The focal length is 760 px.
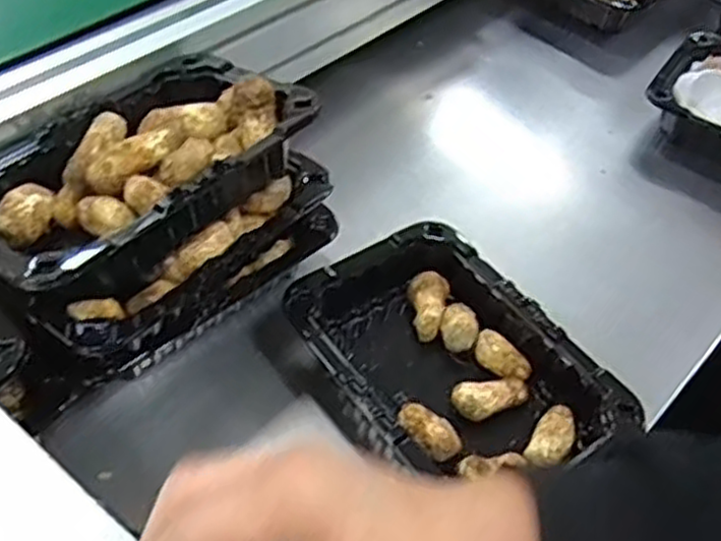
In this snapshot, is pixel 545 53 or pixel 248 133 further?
pixel 545 53

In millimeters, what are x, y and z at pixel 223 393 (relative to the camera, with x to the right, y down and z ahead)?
(-80, 71, 447)

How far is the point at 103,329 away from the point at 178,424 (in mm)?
81

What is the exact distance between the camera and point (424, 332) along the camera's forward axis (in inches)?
18.53

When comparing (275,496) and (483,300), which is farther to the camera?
(483,300)

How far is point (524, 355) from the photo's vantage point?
1.487 ft

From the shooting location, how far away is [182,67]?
47.7 centimetres

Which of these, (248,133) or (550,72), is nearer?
(248,133)

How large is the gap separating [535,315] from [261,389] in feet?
0.551

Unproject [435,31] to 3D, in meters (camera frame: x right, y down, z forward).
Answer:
(0.071, -0.227, 0.715)

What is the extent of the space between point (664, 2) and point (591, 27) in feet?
0.239

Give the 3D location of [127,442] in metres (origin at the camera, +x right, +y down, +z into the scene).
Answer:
(-0.128, 0.095, 0.426)

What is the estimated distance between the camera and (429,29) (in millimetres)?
712

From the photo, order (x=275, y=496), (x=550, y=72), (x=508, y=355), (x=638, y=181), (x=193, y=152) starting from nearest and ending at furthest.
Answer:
(x=275, y=496)
(x=193, y=152)
(x=508, y=355)
(x=638, y=181)
(x=550, y=72)

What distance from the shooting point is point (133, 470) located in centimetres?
41.5

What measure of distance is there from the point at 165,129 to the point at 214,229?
5.9 centimetres

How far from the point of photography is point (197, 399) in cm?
44.4

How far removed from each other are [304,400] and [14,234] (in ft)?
0.592

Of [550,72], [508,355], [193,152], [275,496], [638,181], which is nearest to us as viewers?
[275,496]

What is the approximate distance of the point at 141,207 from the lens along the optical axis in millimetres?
390

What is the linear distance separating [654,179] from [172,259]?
38.5 centimetres

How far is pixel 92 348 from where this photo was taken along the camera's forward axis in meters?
0.374

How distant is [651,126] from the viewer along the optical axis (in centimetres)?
62.8
